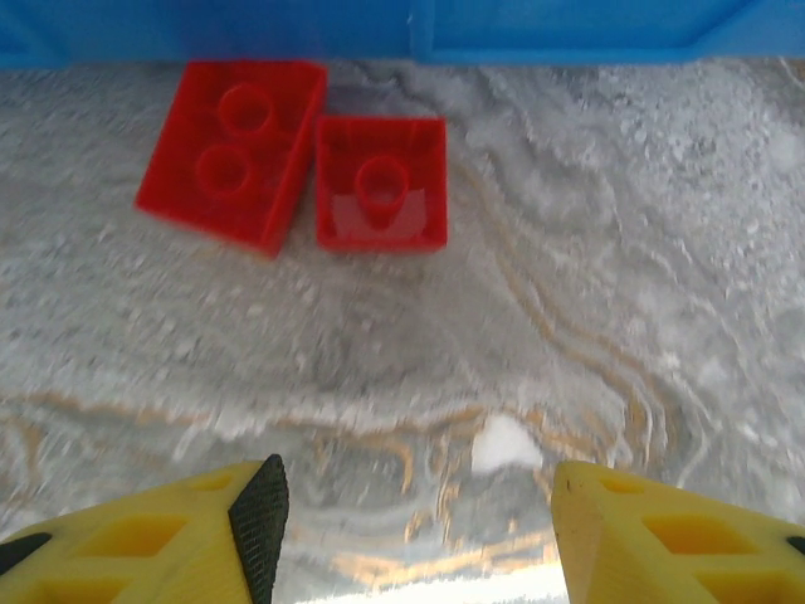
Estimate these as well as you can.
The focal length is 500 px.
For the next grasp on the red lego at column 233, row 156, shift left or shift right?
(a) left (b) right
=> a
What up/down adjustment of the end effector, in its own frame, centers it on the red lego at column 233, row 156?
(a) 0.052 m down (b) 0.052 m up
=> b
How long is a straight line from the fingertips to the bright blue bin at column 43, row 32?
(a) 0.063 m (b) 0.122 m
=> b
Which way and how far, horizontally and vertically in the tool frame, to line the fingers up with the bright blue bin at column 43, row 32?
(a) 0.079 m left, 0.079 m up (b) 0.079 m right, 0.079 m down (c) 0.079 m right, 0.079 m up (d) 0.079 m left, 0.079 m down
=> a
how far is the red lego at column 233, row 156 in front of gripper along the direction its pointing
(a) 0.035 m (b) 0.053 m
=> b
